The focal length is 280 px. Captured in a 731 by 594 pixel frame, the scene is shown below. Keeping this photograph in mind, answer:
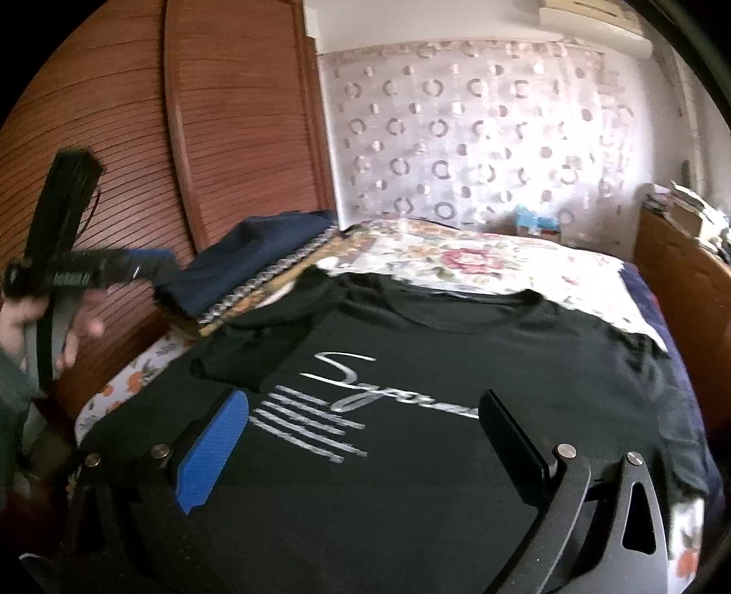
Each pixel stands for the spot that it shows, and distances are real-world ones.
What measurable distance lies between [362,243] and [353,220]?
1.130 meters

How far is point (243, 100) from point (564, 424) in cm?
124.2

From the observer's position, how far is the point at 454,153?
1739mm

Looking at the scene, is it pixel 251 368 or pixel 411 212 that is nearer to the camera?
pixel 251 368

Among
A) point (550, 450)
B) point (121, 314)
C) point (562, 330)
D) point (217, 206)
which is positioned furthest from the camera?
point (217, 206)

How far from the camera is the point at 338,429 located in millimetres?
242

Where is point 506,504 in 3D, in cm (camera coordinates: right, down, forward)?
(10.6, 14.6, 15.5)

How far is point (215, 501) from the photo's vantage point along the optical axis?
17.5cm

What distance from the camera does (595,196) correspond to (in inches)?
53.91

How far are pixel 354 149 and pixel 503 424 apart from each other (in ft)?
7.705

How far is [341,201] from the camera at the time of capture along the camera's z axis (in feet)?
7.637

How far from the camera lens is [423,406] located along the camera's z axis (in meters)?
0.252

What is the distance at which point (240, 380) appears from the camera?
0.297 metres

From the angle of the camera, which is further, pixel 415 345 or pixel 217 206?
pixel 217 206

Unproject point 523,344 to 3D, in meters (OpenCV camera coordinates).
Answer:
(0.188, 0.041, 0.295)

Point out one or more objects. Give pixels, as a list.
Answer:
- wooden louvred door (137, 137)

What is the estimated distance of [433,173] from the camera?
1.894 metres

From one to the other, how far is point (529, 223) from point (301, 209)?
1.488m
